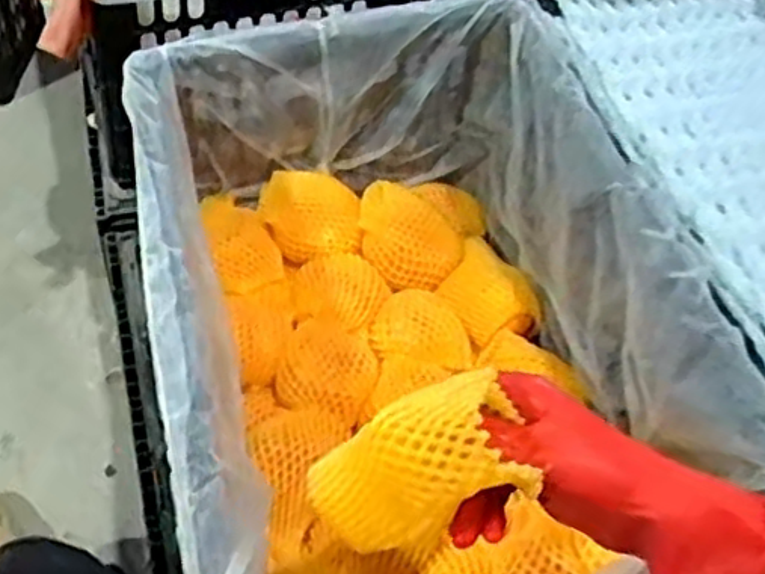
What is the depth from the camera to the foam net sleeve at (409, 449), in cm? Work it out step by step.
Edge pixels: (315, 512), (522, 420)
True size across the line of sight ≈ 11.8 cm
Apparent size = √((522 − 315)² + (512 − 420)²) = 227 px
Focal length ≈ 890 px
Distance = focal length × true size / apparent size = 890 × 11.8 / 227 = 46.3 cm
